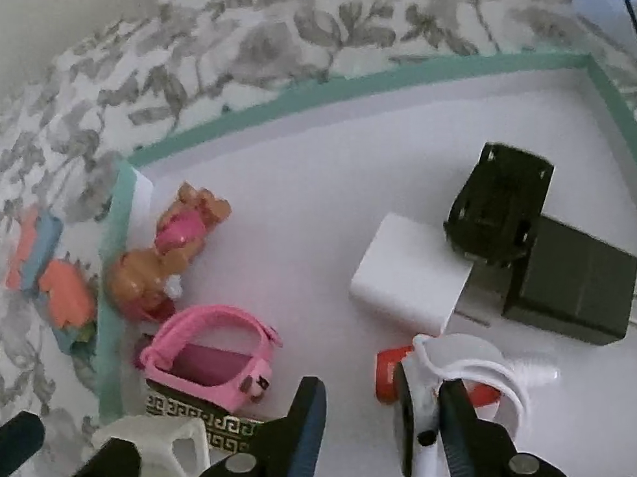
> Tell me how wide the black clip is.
~34 millimetres
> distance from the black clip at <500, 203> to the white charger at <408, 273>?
~47 millimetres
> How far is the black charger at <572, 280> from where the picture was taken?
~145 millimetres
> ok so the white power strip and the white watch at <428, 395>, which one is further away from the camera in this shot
the white power strip
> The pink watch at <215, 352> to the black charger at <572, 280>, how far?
~163 millimetres
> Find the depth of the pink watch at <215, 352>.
~181 millimetres
